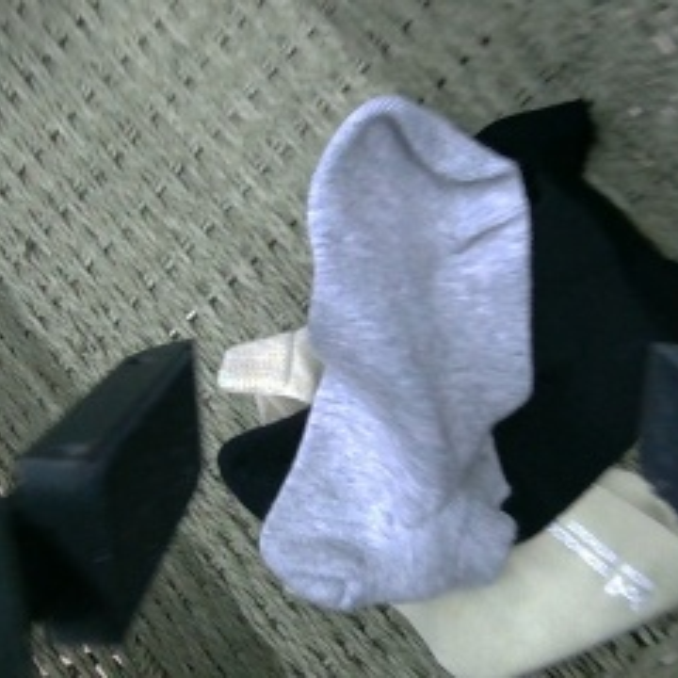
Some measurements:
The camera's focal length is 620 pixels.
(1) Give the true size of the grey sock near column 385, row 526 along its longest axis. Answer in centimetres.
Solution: 12.3
